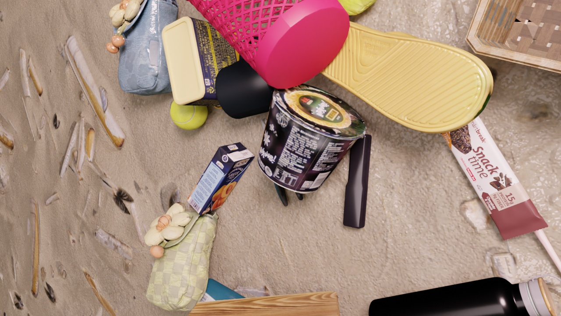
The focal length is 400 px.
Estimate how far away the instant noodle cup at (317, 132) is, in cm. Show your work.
Edge pixels: (337, 97), (267, 177)
Physical span across the line of sight ≈ 14.9 cm
Span in pixels = √((337 - 267)² + (177 - 97)²) = 106 px
Depth = focal length · physical span / span in pixels = 400 · 14.9 / 106 = 56.2 cm
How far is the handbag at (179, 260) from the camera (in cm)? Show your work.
Edge pixels: (194, 212), (170, 311)
Physical span across the line of sight ≈ 17.9 cm
Span in pixels = √((194 - 170)² + (311 - 212)²) = 102 px
Depth = focal length · physical span / span in pixels = 400 · 17.9 / 102 = 70.2 cm
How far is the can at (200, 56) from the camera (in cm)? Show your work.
Edge pixels: (199, 19), (199, 105)
Physical span across the line of sight ≈ 14.1 cm
Span in pixels = 105 - 19 = 86 px
Depth = focal length · physical span / span in pixels = 400 · 14.1 / 86 = 65.6 cm
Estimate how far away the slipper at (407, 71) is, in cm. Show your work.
Edge pixels: (344, 41), (481, 110)
Physical span across the line of sight ≈ 19.5 cm
Span in pixels = √((481 - 344)² + (110 - 41)²) = 153 px
Depth = focal length · physical span / span in pixels = 400 · 19.5 / 153 = 51.0 cm
